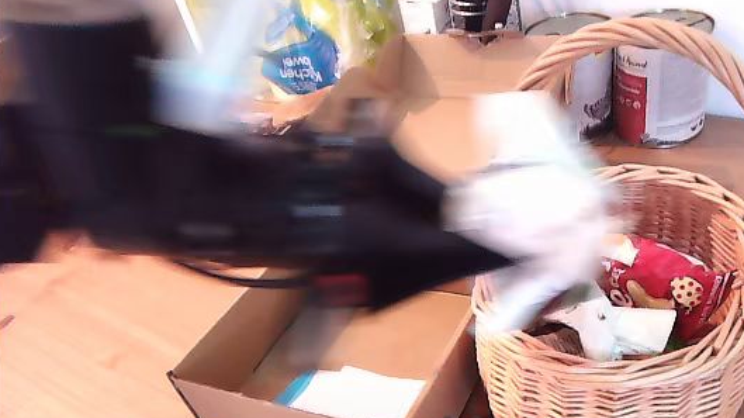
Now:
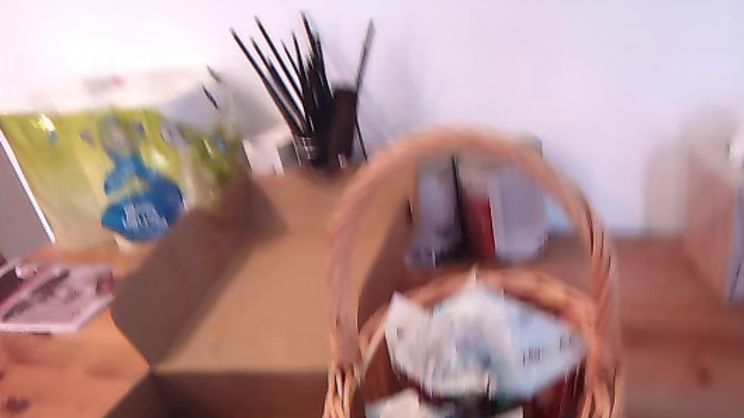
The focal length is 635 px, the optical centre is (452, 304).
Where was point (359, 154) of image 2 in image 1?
[514, 18]
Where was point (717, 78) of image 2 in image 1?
out of view
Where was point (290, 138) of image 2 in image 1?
[447, 0]
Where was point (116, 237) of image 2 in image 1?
[272, 86]
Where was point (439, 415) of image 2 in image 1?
[585, 300]
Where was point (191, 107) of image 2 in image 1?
out of view
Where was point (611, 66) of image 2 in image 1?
out of view
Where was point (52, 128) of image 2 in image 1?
out of view
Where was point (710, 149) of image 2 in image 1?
out of view
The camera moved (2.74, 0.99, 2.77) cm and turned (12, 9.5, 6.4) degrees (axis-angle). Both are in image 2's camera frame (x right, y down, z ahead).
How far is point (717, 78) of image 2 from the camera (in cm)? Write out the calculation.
Same point in image 1: out of view, so can't triangulate
Estimated depth ~ 63.8 cm
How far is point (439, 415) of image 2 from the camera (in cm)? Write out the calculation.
Same point in image 1: (585, 300)
Lens distortion: small
With the camera's turn undone = (585, 300) rotated by (-12, -9.5, -6.4) degrees = (485, 424)
Shift in x = 485 - 439 = 46 px
Pixels from centre = 485 - 452 = 33 px
Depth = (focal length * move right - pixels from centre * move ahead) / shift = (635 * 2.74 - 33 * 2.77) / 46 = (1739.9 - 91.41) / 46 = 1648.49 / 46 = 35.8 cm
